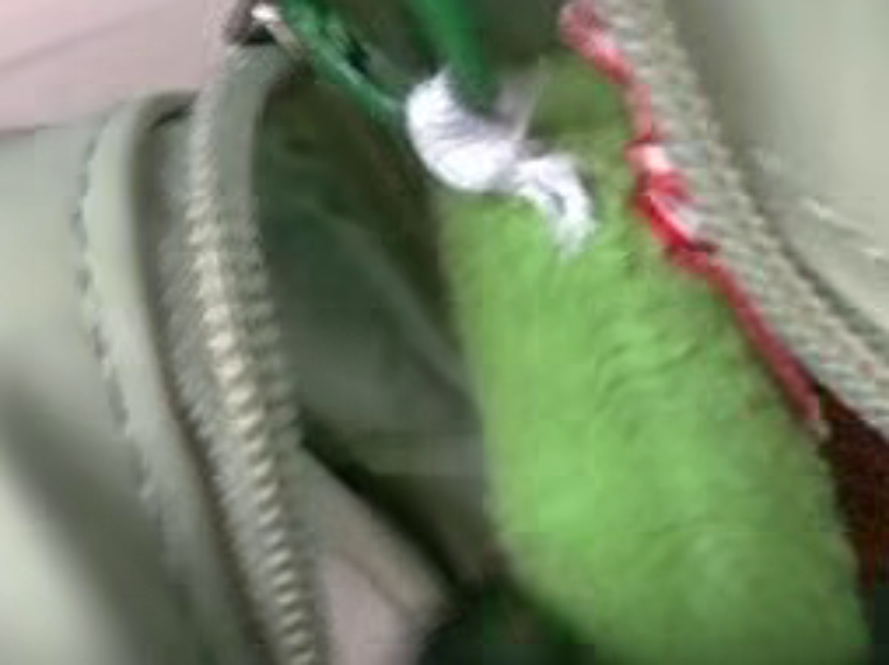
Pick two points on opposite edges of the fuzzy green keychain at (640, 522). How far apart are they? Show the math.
True size ~ 2.1 cm
Edge pixels: (511, 569), (821, 458)
Apparent size = sqrt((821 - 511)**2 + (569 - 458)**2) = 329 px
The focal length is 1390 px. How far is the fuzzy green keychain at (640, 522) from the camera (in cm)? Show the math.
Distance from the camera = focal length * true size / apparent size = 1390 * 2.1 / 329 = 8.9 cm
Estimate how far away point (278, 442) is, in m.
0.083
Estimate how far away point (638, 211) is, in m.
0.087
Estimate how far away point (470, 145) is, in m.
0.087
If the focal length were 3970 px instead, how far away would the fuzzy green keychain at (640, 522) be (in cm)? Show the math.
Distance from the camera = focal length * true size / apparent size = 3970 * 2.1 / 329 = 25.3 cm
